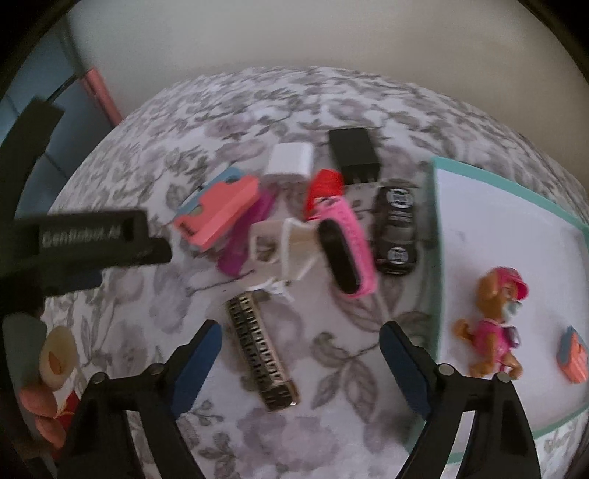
Q: How much distance separates the camera from the red tube seen at (322,189)? Use cm.
A: 16.7cm
Q: does the pink-and-blue block seen at (217,210) sit closer to the lens than the dark ridged bar seen at (259,349) does
Answer yes or no.
A: No
Q: How far from the camera would you say the black charger seen at (353,153) is? Use cm.
A: 17.4cm
Q: Tell me the distance between the camera and the white charger seen at (289,162). Use cm.
A: 17.8cm
Q: what is distance of the black toy car seen at (396,228) to the camera
Use cm.
A: 14.1cm
Q: distance camera point (447,118)
Use cm.
A: 23.0cm
Q: Which of the two, point (375,374) or point (204,216), is further from the camera?
A: Point (204,216)
Q: Of the two, point (210,278) and point (271,67), which one is farther back?
A: Point (271,67)
